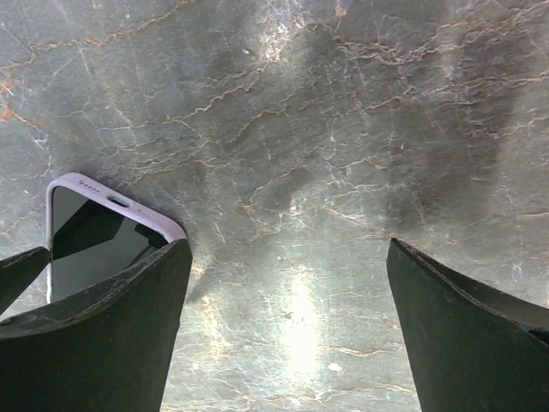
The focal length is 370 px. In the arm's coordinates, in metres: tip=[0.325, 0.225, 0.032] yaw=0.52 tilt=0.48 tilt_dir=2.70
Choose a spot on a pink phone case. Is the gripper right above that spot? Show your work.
Pink phone case: pixel (71, 180)
Spot straight below the gripper: (302, 224)
Gap right in the picture ≈ -0.118 m
Gap up in the picture ≈ 0.011 m
Picture right, in the arm's axes = (cos(yaw), sin(yaw)) = (cos(0.52), sin(0.52)) = (0.868, 0.497)
Picture up, in the arm's axes = (-sin(yaw), cos(yaw)) = (-0.497, 0.868)
Move = gap right × picture right + gap up × picture up = -0.118 × (0.868, 0.497) + 0.011 × (-0.497, 0.868) = (-0.108, -0.049) m
Goal = tip + move = (0.325, 0.225) + (-0.108, -0.049) = (0.217, 0.176) m
Distance to move = √((-0.108)² + (-0.049)²) = 0.119 m
Lined up (within 0.02 m)? 0.119 ≥ 0.02, so no
